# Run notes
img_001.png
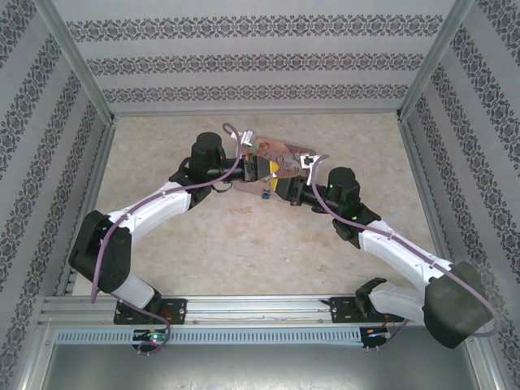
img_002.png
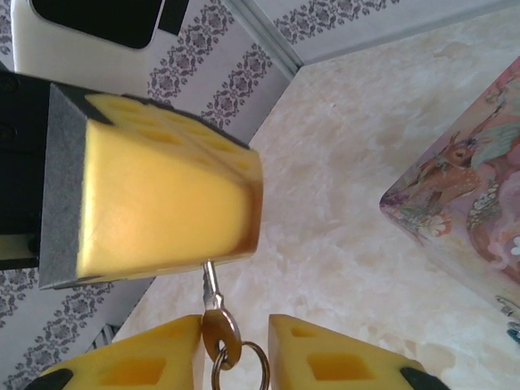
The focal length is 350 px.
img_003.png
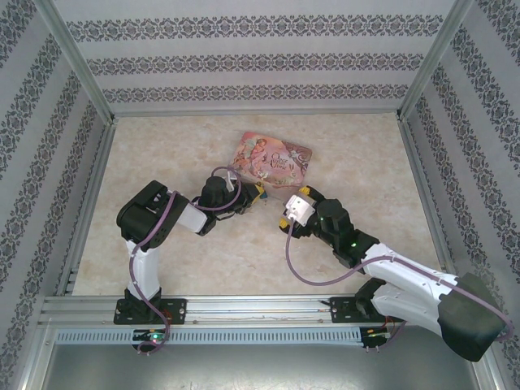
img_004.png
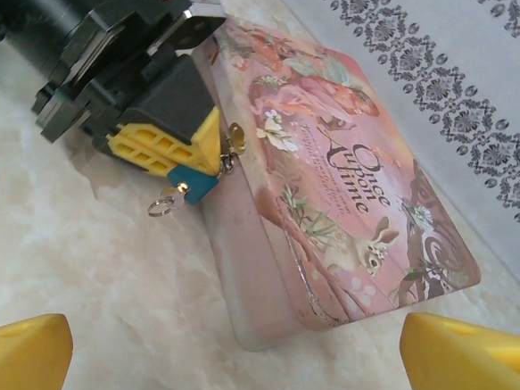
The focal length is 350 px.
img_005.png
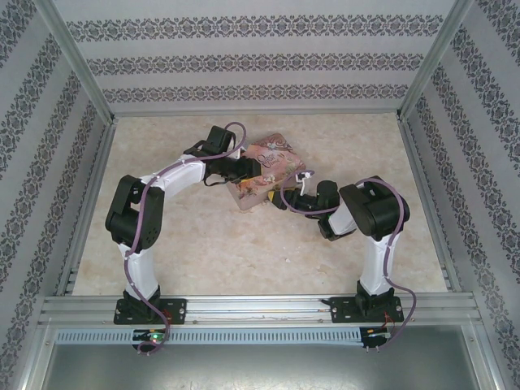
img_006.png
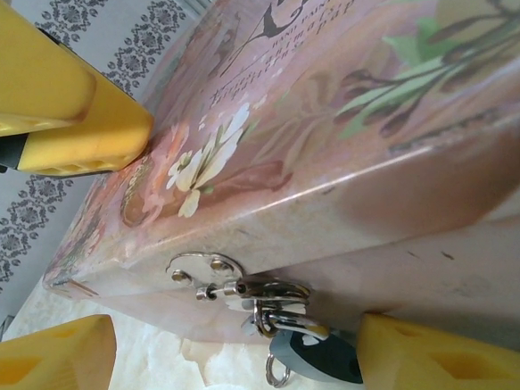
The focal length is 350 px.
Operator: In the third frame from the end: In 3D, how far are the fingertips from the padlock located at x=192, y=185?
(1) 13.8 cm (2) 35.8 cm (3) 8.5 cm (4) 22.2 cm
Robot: 1
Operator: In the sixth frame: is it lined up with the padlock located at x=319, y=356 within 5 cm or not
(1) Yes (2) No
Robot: 1
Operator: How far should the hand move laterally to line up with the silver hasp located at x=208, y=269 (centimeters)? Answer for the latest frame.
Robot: Left by 0.7 cm.
